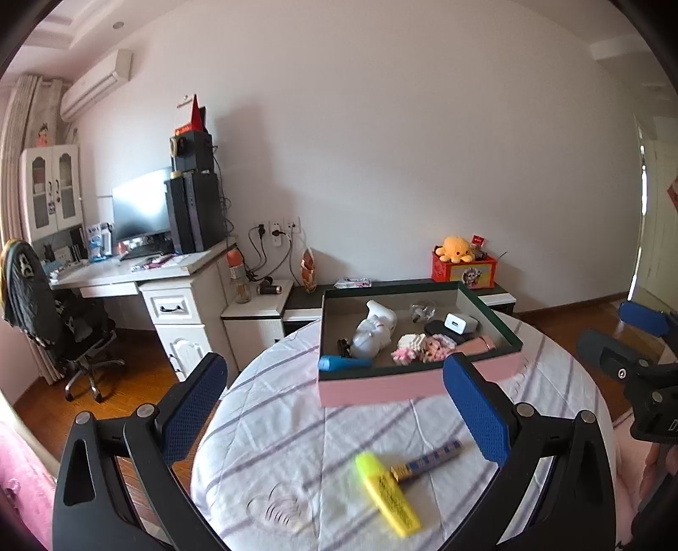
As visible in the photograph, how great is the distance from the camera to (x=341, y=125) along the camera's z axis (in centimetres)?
118.3

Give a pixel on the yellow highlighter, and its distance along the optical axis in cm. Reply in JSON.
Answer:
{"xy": [388, 494], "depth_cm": 16.9}

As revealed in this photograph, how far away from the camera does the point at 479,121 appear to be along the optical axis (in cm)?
112.6

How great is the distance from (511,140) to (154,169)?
2209 millimetres

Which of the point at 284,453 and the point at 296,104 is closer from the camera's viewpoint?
the point at 284,453

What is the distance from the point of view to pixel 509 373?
0.938ft

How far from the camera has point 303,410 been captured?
0.960 feet

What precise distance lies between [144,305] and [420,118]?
87.67 inches

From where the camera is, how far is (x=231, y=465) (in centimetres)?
21.1

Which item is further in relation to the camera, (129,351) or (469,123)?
(129,351)

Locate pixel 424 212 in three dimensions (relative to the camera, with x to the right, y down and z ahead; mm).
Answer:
(498, -362, 1326)

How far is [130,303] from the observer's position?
63.23 inches

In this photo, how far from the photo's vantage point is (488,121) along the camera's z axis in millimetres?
1120

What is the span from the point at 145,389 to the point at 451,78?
2548 mm

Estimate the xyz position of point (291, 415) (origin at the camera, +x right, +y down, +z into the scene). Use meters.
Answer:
(-0.050, 0.165, 0.284)

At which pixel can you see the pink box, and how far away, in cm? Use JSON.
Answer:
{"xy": [382, 388], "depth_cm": 28.7}

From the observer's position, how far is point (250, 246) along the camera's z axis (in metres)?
1.396

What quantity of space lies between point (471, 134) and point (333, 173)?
83.1 centimetres
